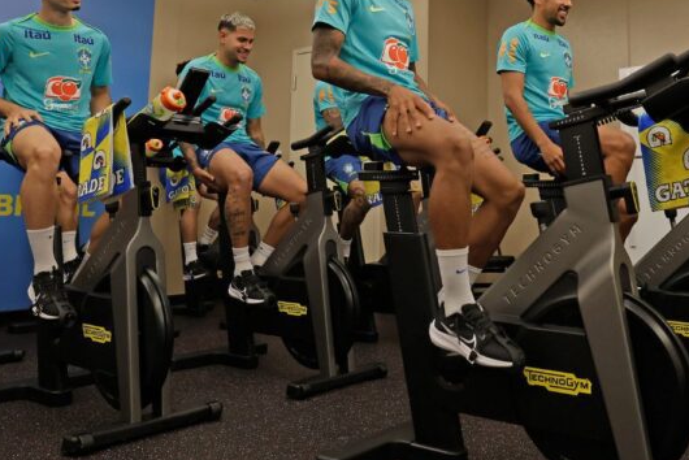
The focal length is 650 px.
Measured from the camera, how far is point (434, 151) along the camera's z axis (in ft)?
5.38

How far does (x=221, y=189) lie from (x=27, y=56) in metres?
1.06

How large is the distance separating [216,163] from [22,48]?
38.1 inches

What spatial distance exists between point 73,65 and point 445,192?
1.85 m

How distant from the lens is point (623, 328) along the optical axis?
134cm

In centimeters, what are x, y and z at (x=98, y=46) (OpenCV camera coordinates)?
(-108, -81, 279)

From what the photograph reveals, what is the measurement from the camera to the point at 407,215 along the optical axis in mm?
1738

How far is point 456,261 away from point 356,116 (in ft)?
1.86

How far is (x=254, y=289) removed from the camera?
2815 mm

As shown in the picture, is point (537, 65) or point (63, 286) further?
point (537, 65)

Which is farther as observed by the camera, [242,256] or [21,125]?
[242,256]

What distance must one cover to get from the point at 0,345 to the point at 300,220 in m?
1.93

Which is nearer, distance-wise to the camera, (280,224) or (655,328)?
(655,328)

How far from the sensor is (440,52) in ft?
17.5

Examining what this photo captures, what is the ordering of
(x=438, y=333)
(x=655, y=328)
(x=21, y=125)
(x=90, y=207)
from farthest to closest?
(x=90, y=207), (x=21, y=125), (x=438, y=333), (x=655, y=328)

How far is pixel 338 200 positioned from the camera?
3.62 meters

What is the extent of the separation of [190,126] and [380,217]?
338cm

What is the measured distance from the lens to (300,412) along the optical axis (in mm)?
2260

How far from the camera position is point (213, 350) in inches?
124

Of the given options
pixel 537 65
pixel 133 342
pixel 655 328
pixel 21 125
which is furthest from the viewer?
pixel 537 65

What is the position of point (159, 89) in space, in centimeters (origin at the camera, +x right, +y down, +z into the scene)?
(-150, -114, 515)

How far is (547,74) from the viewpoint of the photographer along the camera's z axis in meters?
2.82

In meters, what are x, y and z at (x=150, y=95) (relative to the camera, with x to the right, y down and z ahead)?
(-1.54, -1.07, 5.07)
